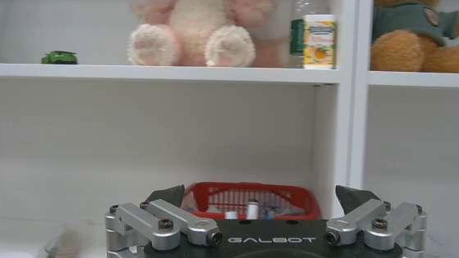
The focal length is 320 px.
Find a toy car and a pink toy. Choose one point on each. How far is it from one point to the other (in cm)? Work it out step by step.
Toy car: at (57, 56), depth ≈ 48.7 cm
Pink toy: at (195, 28), depth ≈ 52.4 cm
Gap in the image plane ≈ 21.3 cm
Depth gap = 52.4 − 48.7 = 3.7 cm
Distance = √(gap in the image plane² + depth gap²) = √(21.3² + 3.7²) = 21.6 cm
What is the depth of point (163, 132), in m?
0.70
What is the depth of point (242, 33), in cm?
45.2
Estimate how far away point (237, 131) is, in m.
0.69
